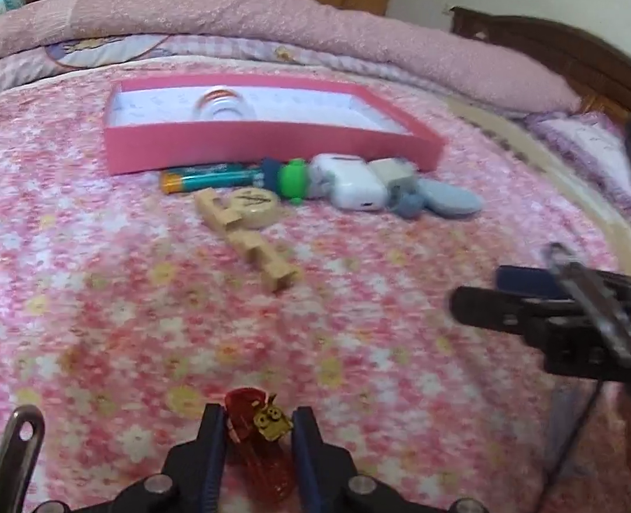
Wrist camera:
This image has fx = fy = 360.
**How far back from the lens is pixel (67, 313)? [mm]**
The camera is 127 millimeters from pixel (67, 313).

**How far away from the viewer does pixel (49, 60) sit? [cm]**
Estimated at 53 centimeters.

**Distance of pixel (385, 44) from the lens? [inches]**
32 inches.

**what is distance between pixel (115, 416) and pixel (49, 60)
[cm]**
Just about 81 centimeters.

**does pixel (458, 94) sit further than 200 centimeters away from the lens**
No

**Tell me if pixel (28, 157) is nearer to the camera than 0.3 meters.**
Yes

